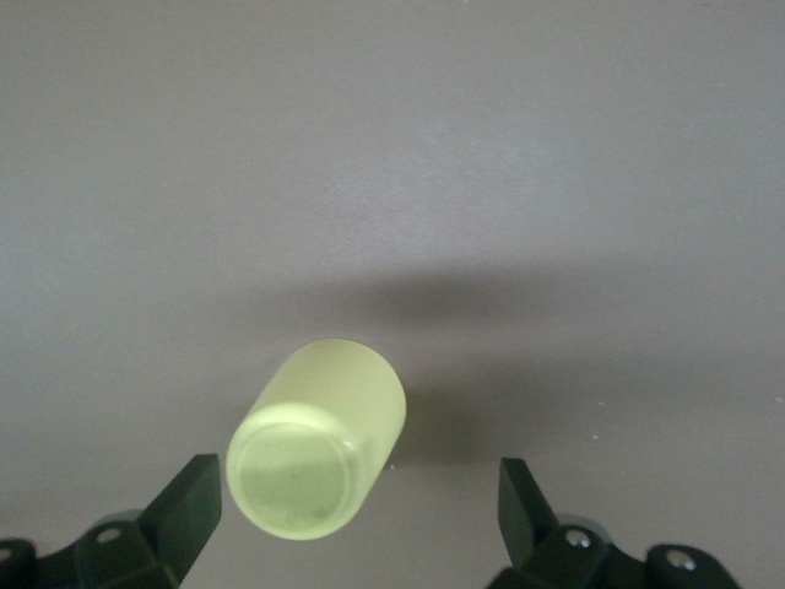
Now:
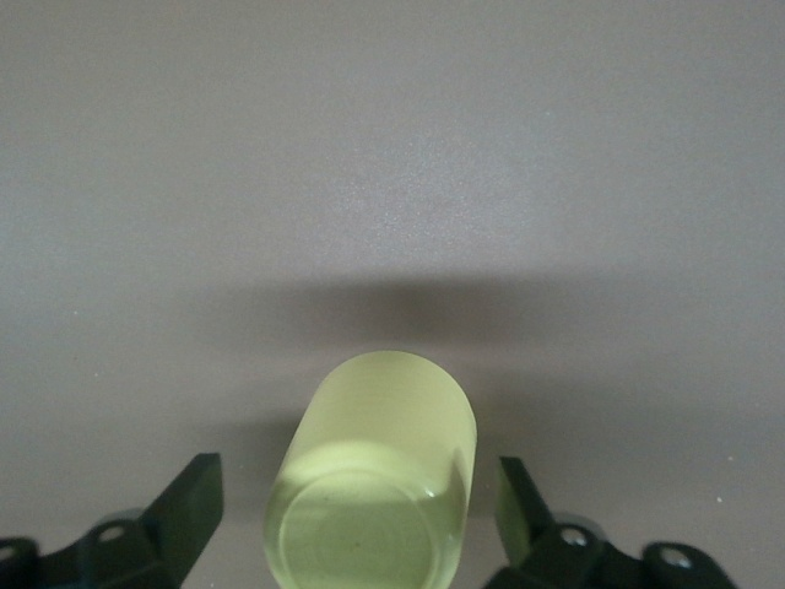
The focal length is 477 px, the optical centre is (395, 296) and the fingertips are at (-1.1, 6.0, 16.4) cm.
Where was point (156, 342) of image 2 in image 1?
[146, 343]
